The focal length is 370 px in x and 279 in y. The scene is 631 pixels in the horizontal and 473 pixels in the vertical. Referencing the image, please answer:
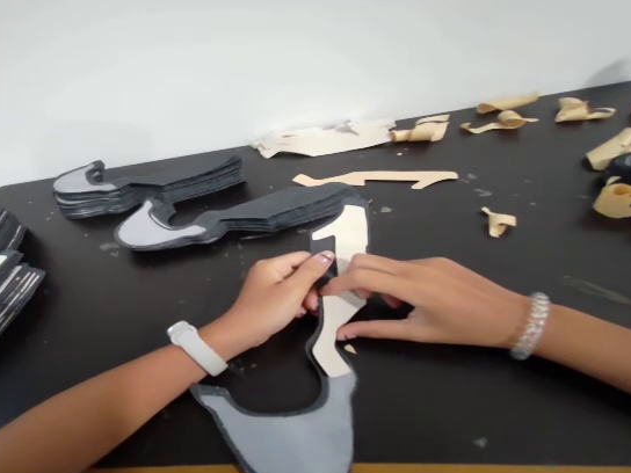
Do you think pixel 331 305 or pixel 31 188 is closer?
pixel 331 305

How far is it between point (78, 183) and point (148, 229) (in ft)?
0.620

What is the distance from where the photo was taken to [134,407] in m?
0.250

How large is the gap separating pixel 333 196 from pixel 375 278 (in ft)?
0.685

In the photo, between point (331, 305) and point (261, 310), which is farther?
point (331, 305)

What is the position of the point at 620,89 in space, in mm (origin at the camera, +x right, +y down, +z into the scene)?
(445, -310, 766)

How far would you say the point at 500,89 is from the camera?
737 mm

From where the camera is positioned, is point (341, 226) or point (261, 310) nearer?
point (261, 310)

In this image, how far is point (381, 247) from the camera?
1.471 feet

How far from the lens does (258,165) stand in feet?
2.017

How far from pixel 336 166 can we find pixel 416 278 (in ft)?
1.065

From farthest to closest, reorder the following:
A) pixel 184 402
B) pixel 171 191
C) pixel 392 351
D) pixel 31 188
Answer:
pixel 31 188 > pixel 171 191 > pixel 392 351 > pixel 184 402

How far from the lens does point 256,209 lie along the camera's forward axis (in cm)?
46.0

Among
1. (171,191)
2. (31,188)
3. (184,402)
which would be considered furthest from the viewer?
(31,188)

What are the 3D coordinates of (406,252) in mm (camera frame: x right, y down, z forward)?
(85, 19, 441)

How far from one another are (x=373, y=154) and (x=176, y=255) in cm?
36.7

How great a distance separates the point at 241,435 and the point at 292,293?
0.443 ft

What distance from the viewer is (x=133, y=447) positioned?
0.877 ft

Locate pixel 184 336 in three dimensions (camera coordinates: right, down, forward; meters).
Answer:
(-0.097, 0.103, 0.278)

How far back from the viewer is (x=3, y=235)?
1.342 ft

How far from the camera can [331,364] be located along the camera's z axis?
1.045 ft

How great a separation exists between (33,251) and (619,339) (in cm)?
59.4

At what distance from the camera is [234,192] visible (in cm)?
55.7
